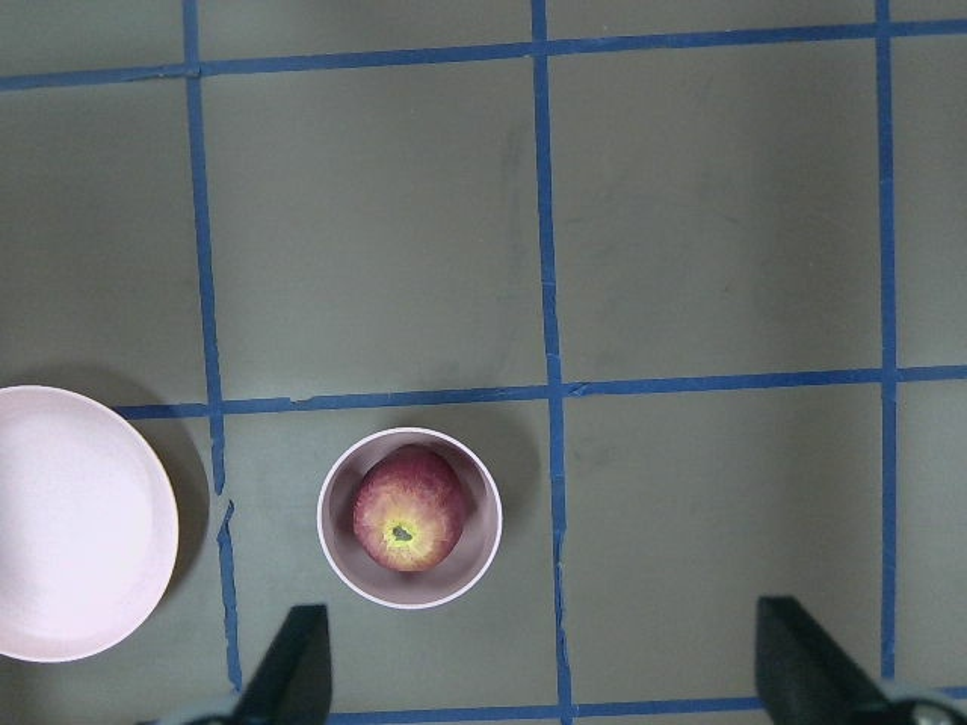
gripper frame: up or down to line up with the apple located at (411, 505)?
down
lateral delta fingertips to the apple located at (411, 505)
left 6.1 centimeters
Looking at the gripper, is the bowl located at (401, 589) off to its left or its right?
left
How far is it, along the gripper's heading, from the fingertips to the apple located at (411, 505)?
approximately 27.1 centimeters
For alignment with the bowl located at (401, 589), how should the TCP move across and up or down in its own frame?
left 7.2 centimeters and down 12.5 centimeters
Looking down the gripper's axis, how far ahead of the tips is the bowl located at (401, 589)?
approximately 29.8 centimeters
